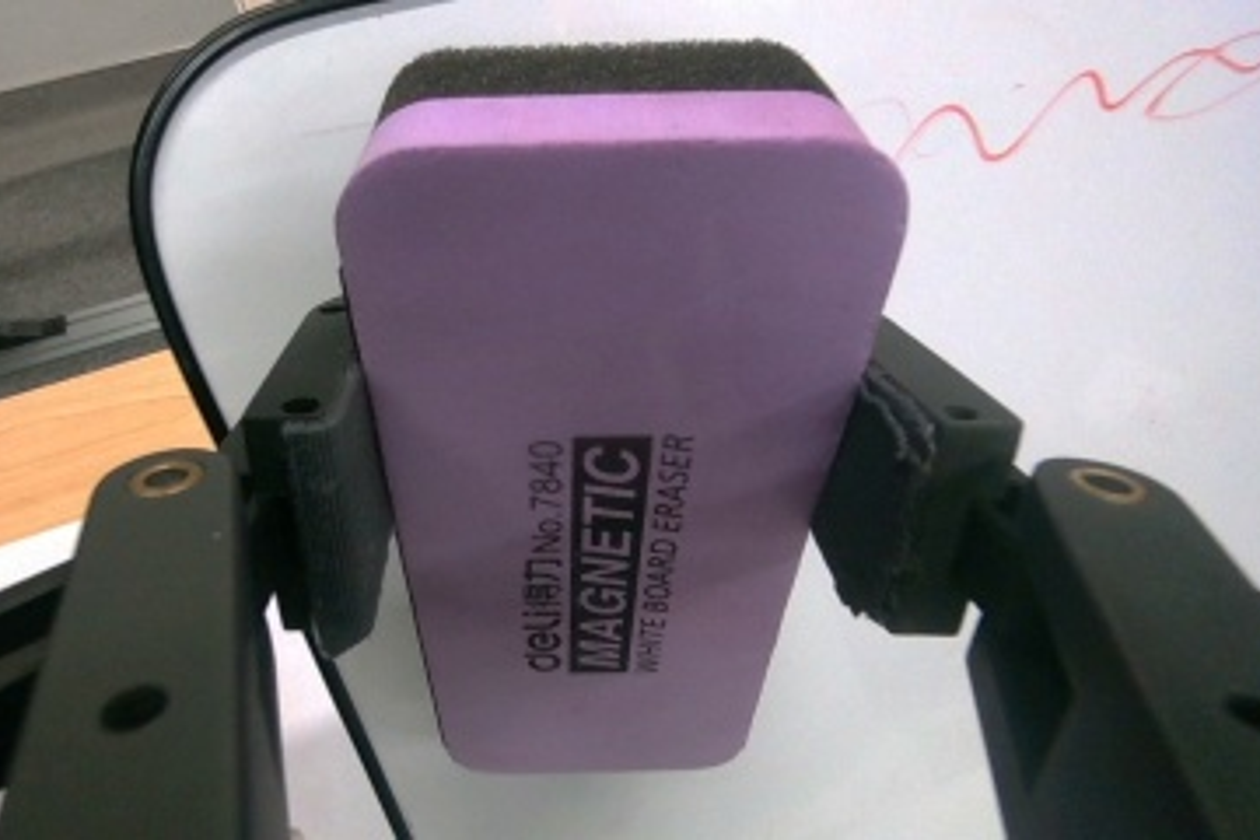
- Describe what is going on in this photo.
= A black two-jaw gripper is around a purple whiteboard eraser, over a whiteboard with a dark rim. A wavy red line is drawn on the board at the upper right. Part of a wood-toned surface and a grey area show at the left.
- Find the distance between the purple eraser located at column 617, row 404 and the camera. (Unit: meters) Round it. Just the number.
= 0.09
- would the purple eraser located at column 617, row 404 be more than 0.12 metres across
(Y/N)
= N
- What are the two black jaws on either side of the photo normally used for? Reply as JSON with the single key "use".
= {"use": "gripping and holding objects"}
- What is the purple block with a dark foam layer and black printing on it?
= A magnetic whiteboard eraser
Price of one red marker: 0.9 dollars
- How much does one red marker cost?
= One red marker costs 0.9 dollars.
